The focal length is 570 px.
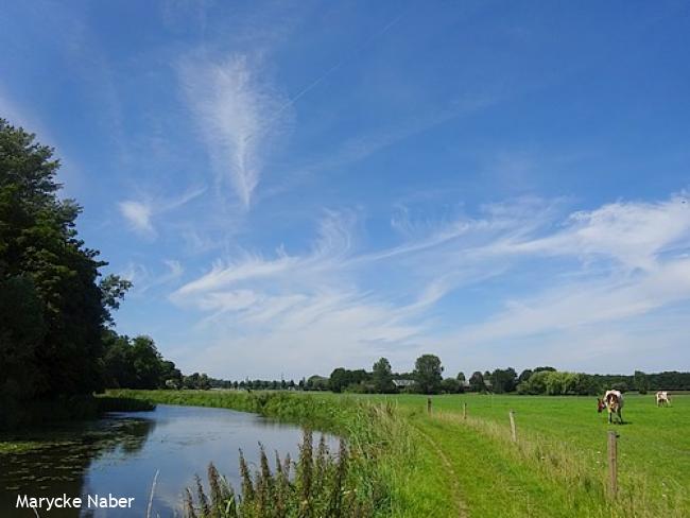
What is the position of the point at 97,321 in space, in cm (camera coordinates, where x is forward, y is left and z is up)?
(4400, 1905, -477)

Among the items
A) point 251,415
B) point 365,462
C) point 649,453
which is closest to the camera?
point 365,462

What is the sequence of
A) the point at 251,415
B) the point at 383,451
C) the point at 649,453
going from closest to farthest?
the point at 383,451
the point at 649,453
the point at 251,415

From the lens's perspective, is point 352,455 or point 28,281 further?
point 28,281

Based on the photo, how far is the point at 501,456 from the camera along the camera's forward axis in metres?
15.6

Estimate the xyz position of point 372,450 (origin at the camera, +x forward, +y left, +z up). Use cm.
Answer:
(1467, -69, -491)

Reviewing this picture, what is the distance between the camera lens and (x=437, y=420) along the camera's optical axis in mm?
29828

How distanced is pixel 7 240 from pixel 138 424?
14457 millimetres

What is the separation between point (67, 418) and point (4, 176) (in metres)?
16.7

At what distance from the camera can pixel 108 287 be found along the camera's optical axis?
189 feet

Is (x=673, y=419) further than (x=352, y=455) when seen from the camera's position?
Yes

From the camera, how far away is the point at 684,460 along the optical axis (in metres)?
16.7

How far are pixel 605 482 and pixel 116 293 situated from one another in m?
55.2

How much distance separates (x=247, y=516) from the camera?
4914 millimetres

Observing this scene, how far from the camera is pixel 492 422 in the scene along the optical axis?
23234 mm

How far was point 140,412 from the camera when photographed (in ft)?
182

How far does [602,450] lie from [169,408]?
56.1 m

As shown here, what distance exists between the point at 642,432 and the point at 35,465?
923 inches

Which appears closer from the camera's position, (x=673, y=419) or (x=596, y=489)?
(x=596, y=489)

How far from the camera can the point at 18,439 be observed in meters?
24.7

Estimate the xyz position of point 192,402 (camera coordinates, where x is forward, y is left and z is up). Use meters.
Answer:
(73.62, 19.59, -18.50)

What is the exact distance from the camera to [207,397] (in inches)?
2867

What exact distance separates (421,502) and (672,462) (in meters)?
10.2
